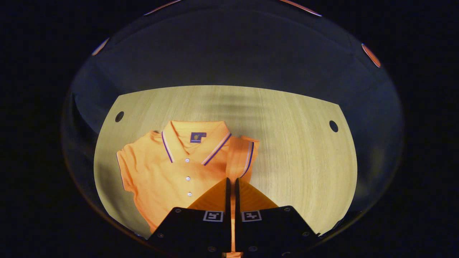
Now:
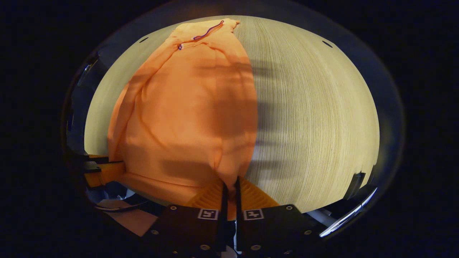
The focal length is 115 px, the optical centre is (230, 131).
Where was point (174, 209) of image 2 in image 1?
on the gripper
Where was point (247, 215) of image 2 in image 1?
on the gripper
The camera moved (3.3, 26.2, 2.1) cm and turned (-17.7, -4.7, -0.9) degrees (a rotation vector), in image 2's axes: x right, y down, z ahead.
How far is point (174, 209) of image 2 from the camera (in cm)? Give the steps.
Match in image 1: it moves with the camera, so can't triangulate
Depth by eye ≈ 6.0 cm
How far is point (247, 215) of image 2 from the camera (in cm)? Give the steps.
Match in image 1: it moves with the camera, so can't triangulate
Depth by eye ≈ 5.9 cm
